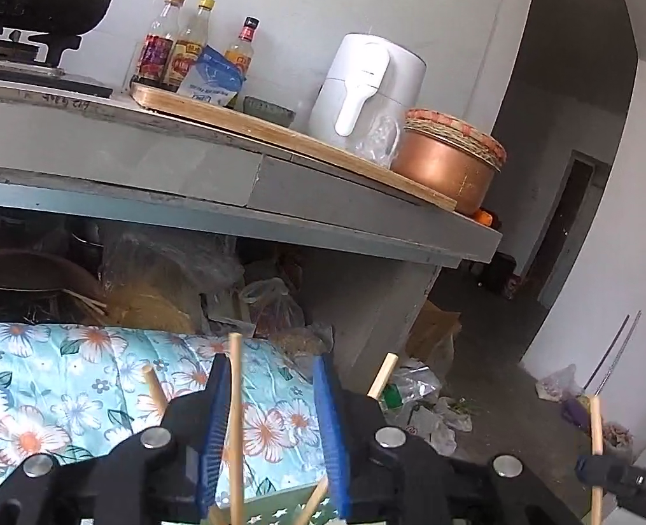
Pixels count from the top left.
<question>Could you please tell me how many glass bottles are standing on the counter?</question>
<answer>There are three bottles standing on the counter.</answer>
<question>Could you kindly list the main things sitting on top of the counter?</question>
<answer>Bottles, a blue and white packet, a small bowl, a wooden board, a white appliance, a clear plastic bag, a copper-coloured pot with a woven top, and part of a black stove or cookware.</answer>
<question>Camera distance of the copper bowl located at column 447, row 167, in m? Format: JSON</question>
<answer>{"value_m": 0.662}</answer>
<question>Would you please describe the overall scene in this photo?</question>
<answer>The photo shows a home kitchen area, tilted to one side, with a grey counter holding cooking items and a cluttered storage space beneath it. In the foreground, a black gripper with blue pads is near wooden sticks and a light blue floral cloth. A dim passage with a doorway opens up on the right.</answer>
<question>Which sits in front relative to the camera, the concrete counter located at column 144, row 164 or the white appliance located at column 367, row 94? Format: JSON</question>
<answer>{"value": "concrete counter"}</answer>
